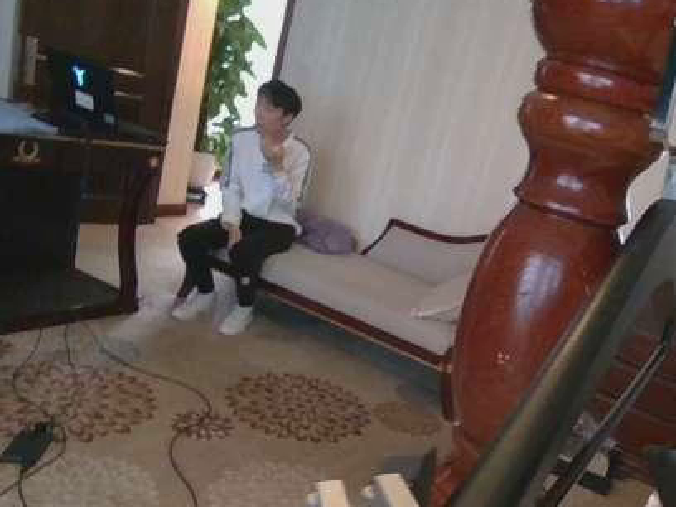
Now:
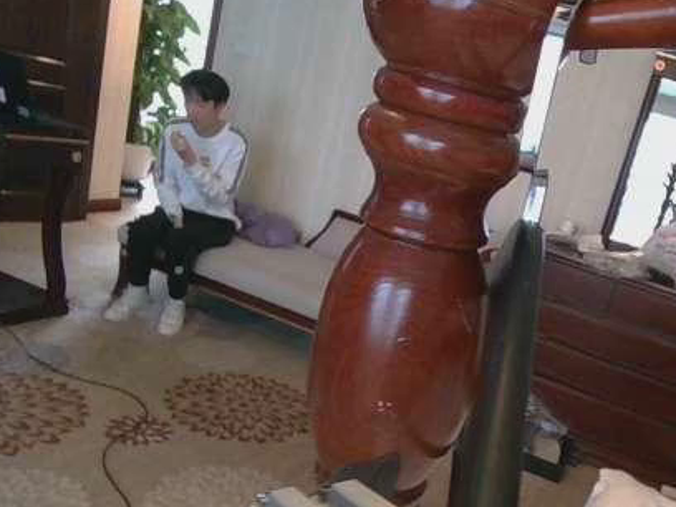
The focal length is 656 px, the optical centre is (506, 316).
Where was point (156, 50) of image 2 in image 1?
[225, 63]
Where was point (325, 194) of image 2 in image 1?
[382, 204]
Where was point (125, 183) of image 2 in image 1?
[190, 189]
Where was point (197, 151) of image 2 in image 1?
[264, 159]
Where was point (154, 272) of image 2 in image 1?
[220, 275]
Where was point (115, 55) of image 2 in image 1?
[188, 67]
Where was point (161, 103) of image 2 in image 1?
[227, 114]
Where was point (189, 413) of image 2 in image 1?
[249, 411]
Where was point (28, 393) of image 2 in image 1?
[102, 385]
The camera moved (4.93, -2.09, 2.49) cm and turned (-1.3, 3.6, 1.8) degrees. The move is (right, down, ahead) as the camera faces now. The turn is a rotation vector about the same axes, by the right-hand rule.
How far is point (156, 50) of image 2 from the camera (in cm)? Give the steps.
Same point in image 1: (225, 63)
Lens distortion: small
Corrected for the turn = (225, 63) rotated by (1.3, -3.6, -1.8) degrees = (163, 48)
Parallax in x = 163 − 156 = 7 px, too small to triangulate
Estimated depth ≈ 422.7 cm
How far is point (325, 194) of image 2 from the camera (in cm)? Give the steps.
Same point in image 1: (382, 204)
Lens distortion: small
Corrected for the turn = (382, 204) rotated by (1.3, -3.6, -1.8) degrees = (334, 192)
Parallax in x = 334 − 325 = 9 px, too small to triangulate
Estimated depth ≈ 363.0 cm
